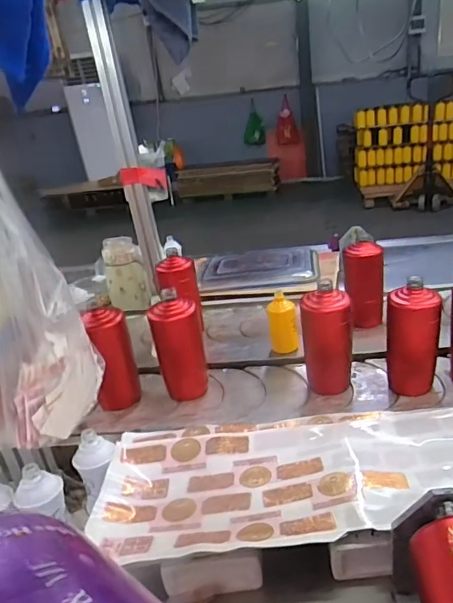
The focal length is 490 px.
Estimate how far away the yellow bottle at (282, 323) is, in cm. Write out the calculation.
Edges: (278, 291), (287, 354)
Real span ≈ 12.6 cm
Span in the image = sqrt((287 - 278)^2 + (354 - 291)^2) = 64 px
Depth = focal length * real span / span in the image = 490 * 12.6 / 64 = 96.5 cm
